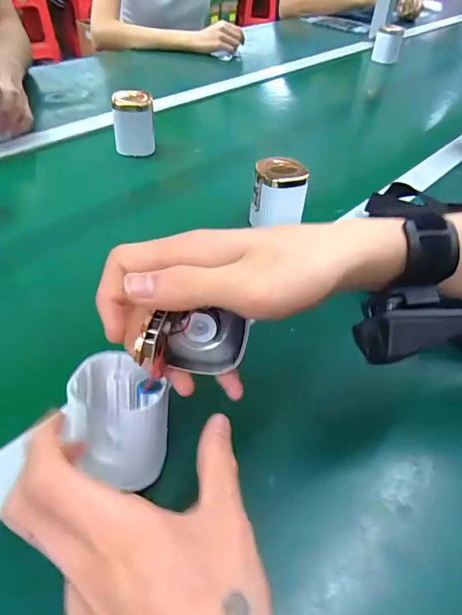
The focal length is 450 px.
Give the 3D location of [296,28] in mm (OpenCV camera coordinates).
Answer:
(186, -794, 1292)

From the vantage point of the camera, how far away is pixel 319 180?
1229mm

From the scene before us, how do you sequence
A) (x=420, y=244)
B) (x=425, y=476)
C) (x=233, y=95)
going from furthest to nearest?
(x=233, y=95) > (x=425, y=476) > (x=420, y=244)

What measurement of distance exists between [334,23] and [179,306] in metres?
1.410

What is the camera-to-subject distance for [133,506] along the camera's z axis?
0.196m

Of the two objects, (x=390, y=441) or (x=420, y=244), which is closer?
(x=420, y=244)

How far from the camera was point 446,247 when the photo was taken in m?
0.263

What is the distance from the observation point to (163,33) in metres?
0.986

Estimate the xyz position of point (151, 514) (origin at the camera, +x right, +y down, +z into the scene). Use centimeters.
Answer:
(-3.5, 9.0, 19.7)

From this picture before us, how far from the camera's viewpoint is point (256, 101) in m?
0.964

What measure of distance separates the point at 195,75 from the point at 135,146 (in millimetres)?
517

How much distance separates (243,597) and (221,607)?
0.033 feet

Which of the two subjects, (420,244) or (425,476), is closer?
(420,244)

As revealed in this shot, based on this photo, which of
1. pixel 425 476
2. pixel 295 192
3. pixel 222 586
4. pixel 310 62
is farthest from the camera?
pixel 310 62

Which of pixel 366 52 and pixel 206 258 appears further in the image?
pixel 366 52

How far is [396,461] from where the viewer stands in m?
0.343

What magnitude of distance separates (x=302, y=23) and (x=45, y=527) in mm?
1486

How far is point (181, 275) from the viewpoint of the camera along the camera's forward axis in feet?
0.712

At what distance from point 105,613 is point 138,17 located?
134.0 cm

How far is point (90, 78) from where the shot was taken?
34.25 inches

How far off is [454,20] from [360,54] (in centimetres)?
61.1

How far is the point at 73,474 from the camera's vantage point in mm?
196

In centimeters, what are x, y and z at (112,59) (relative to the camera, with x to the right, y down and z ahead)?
(-27.3, -57.0, 104.4)
